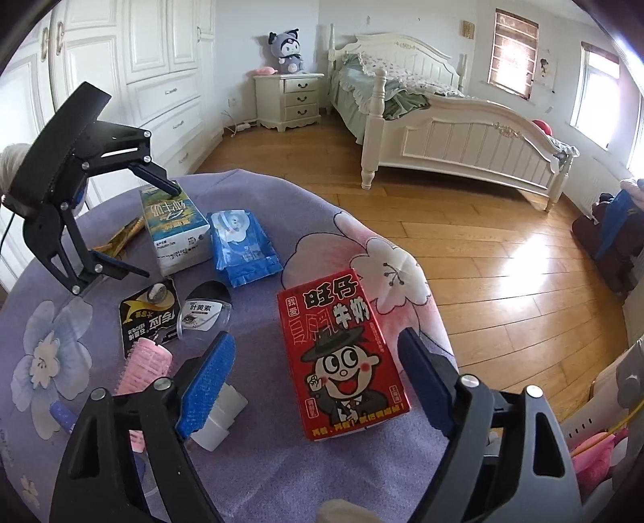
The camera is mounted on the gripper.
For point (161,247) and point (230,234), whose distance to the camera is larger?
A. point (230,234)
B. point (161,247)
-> A. point (230,234)
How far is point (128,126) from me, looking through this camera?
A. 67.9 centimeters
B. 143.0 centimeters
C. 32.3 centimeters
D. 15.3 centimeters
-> D. 15.3 centimeters
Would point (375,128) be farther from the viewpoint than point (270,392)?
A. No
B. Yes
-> B. Yes
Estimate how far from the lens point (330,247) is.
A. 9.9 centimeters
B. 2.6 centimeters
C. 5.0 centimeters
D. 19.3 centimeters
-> D. 19.3 centimeters
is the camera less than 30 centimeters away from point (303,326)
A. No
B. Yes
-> B. Yes
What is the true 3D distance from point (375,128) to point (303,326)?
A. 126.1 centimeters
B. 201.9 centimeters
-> A. 126.1 centimeters
